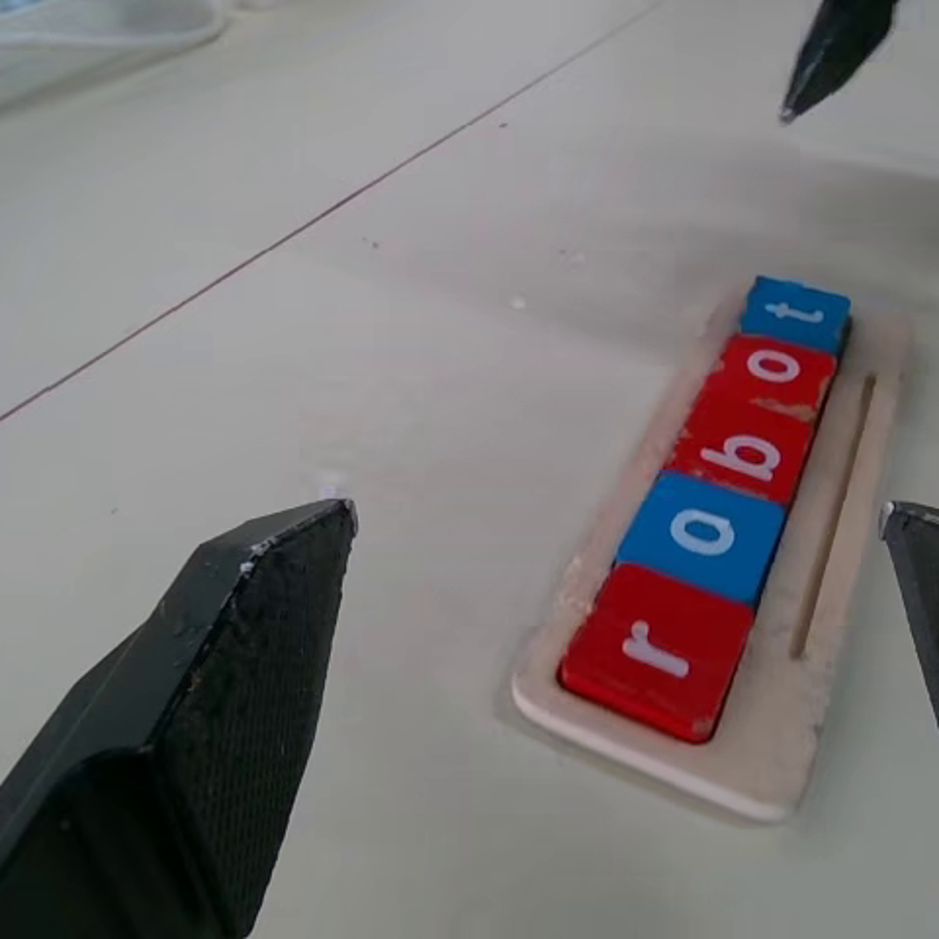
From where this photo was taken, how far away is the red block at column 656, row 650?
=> Its depth is about 15.5 cm.
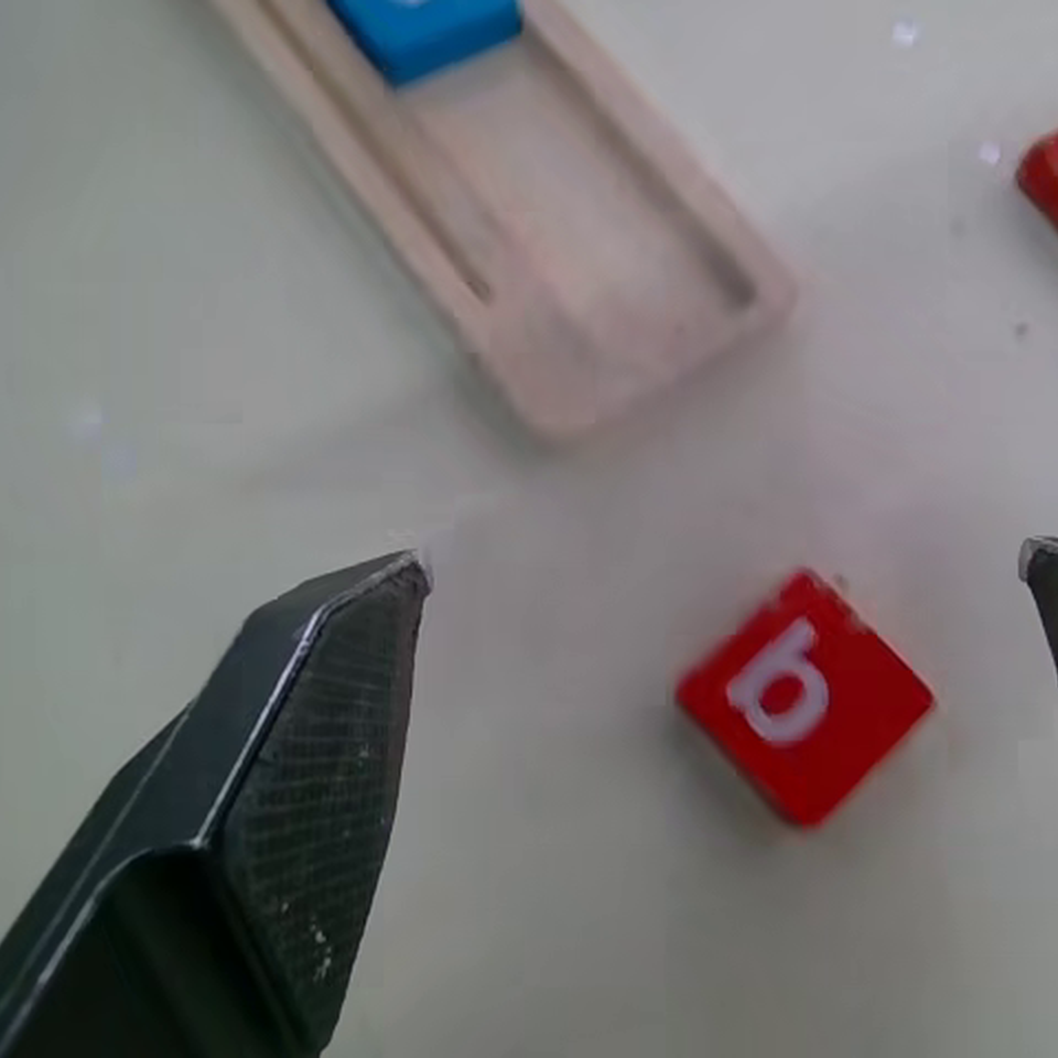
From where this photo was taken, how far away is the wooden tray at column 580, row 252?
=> Its depth is about 17.8 cm.
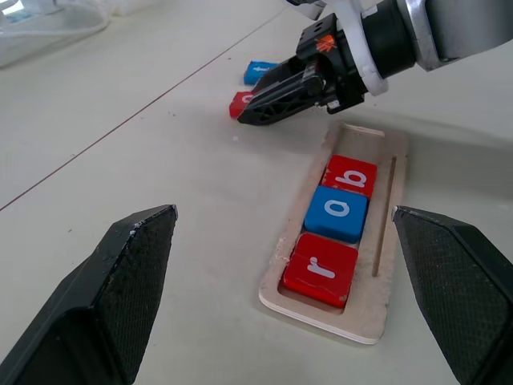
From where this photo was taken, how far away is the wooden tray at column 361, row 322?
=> Its depth is about 14.9 cm.
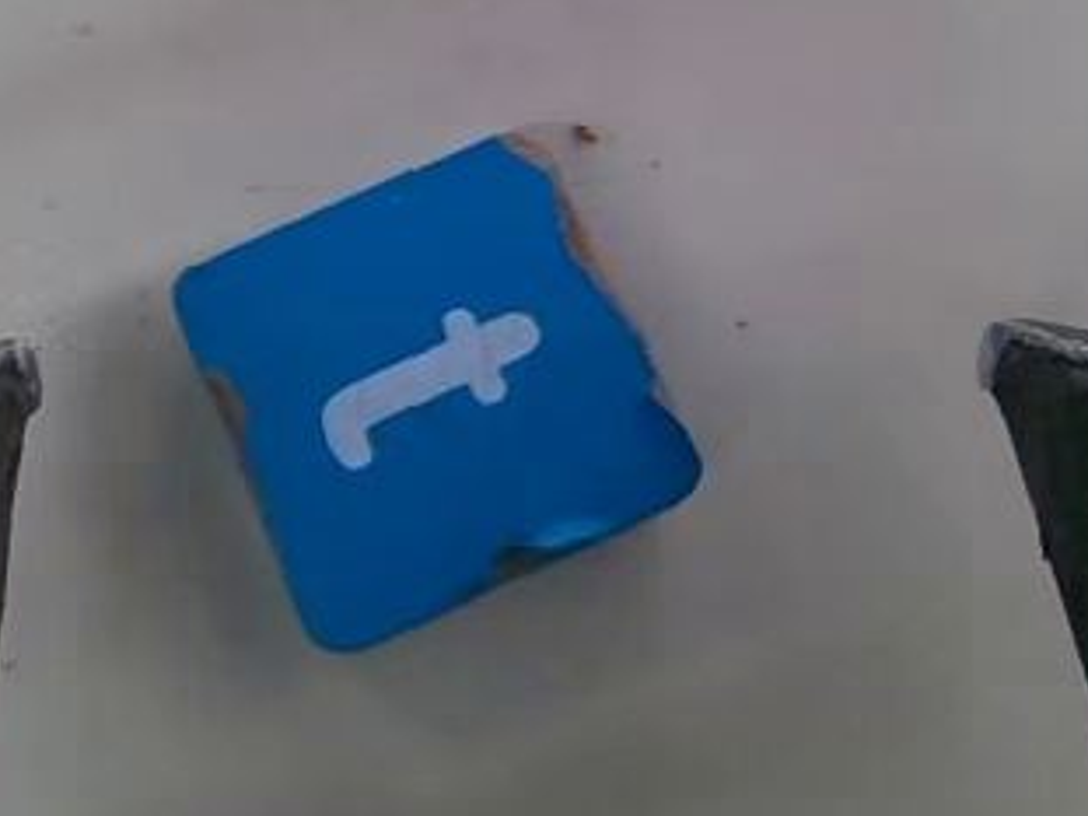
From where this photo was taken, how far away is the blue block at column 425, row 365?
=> Its depth is about 11.2 cm.
